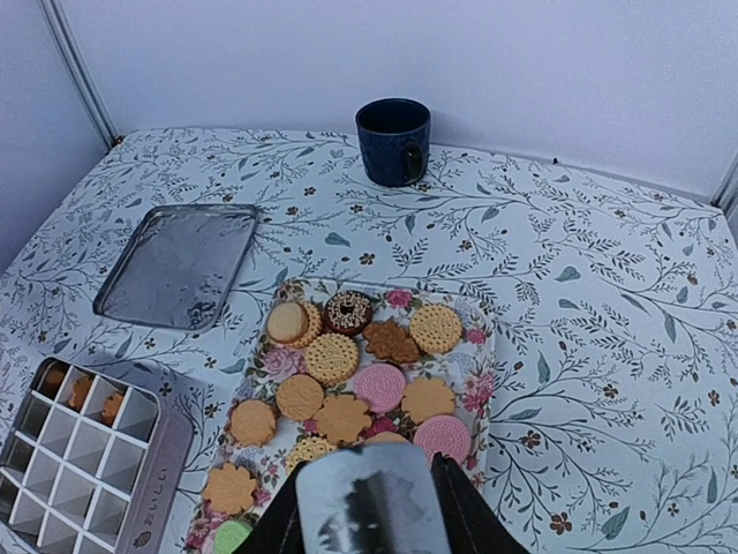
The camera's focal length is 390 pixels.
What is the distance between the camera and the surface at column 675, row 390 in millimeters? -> 286
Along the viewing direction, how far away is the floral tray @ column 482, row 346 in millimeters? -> 335
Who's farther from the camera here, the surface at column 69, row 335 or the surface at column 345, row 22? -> surface at column 345, row 22
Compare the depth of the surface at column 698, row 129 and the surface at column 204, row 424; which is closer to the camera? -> surface at column 204, row 424
